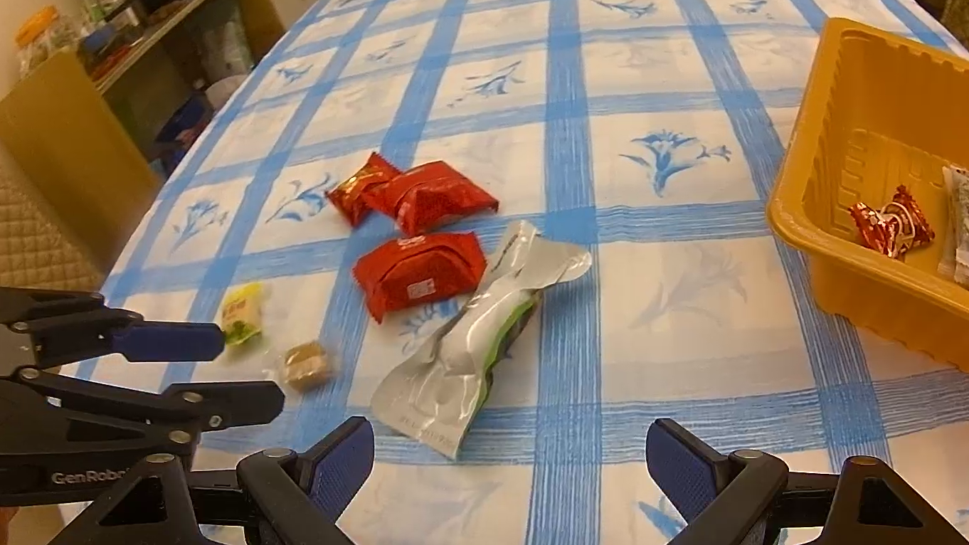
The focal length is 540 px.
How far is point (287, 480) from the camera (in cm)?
8.0
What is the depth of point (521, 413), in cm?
22.3
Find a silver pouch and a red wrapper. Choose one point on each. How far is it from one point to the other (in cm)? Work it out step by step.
Silver pouch: at (430, 398), depth ≈ 21.7 cm
Red wrapper: at (402, 273), depth ≈ 25.5 cm
Gap in the image plane ≈ 5.7 cm
Depth gap = 25.5 - 21.7 = 3.8 cm
Distance = √(gap in the image plane² + depth gap²) = √(5.7² + 3.8²) = 6.9 cm
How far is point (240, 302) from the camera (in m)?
0.288
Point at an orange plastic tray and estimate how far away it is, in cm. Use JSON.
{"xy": [892, 109], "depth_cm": 25.9}
